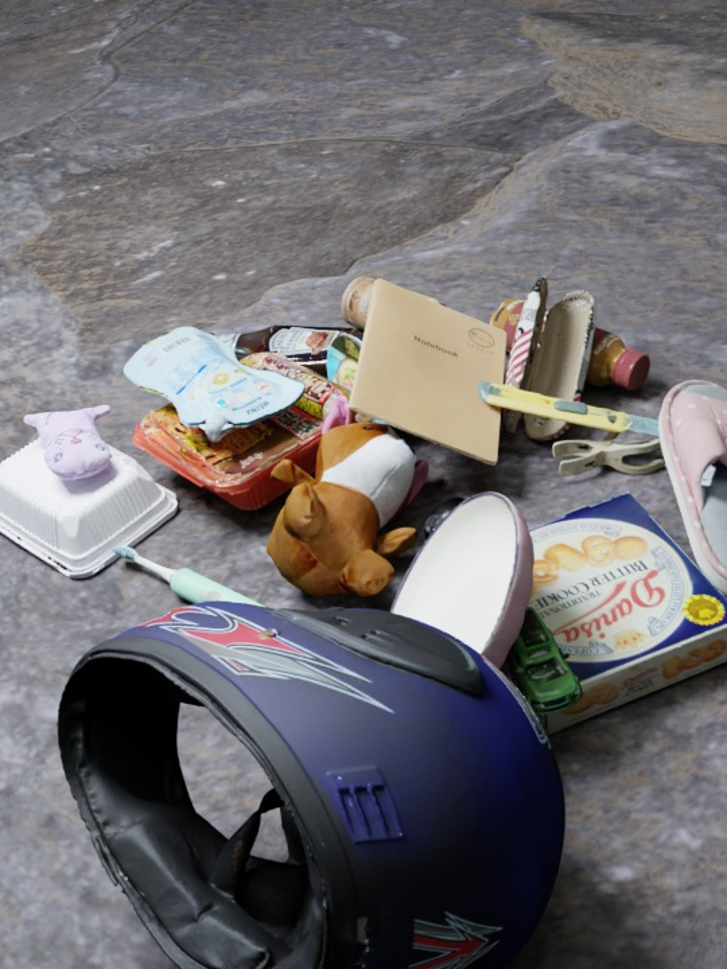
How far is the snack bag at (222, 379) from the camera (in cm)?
120.1
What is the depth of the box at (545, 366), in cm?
122.6
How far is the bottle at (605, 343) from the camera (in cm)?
129.0
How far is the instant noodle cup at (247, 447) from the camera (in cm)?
122.0
